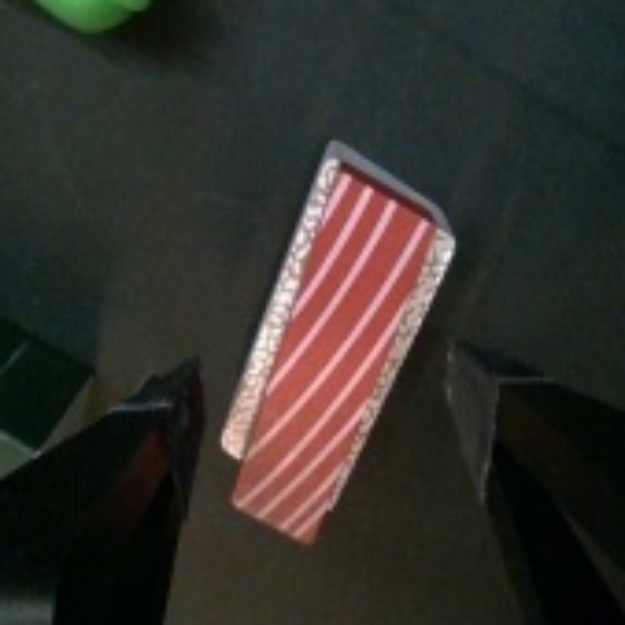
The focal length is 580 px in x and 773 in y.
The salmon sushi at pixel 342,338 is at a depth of 14 cm.
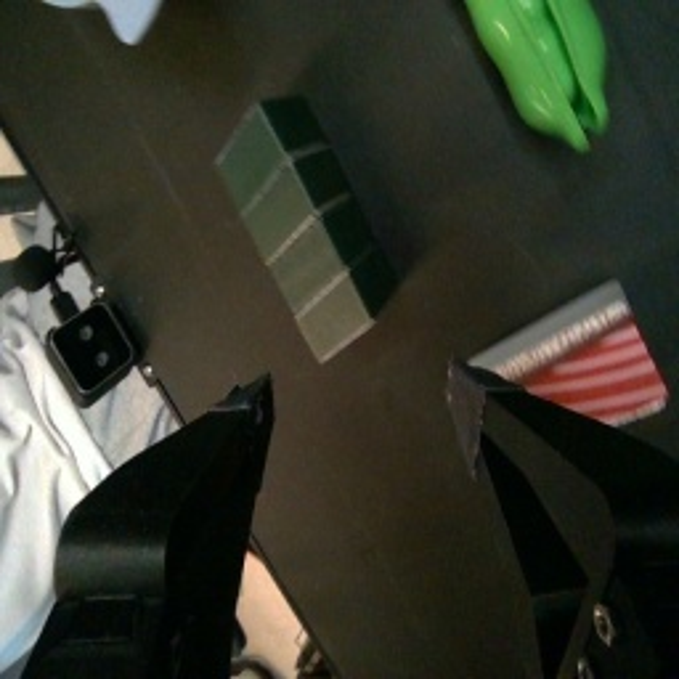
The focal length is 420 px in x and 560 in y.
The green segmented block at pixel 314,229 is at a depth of 18 cm.
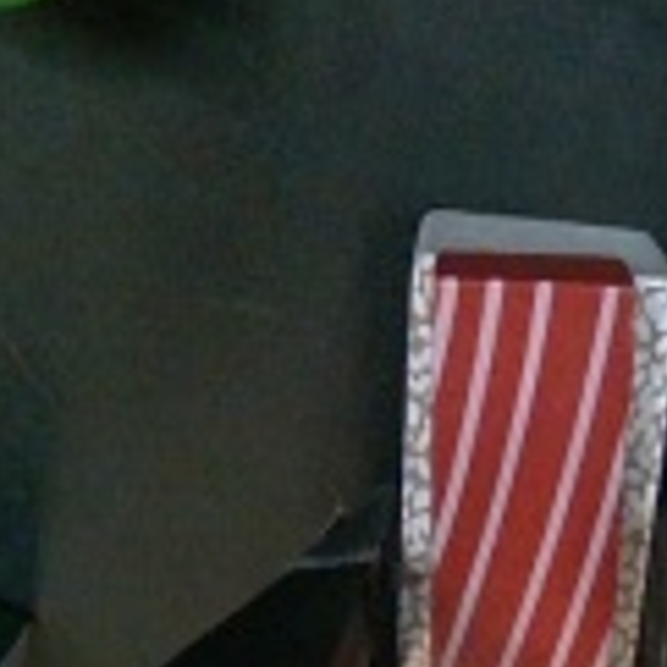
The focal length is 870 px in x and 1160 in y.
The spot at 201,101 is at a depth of 13 cm.
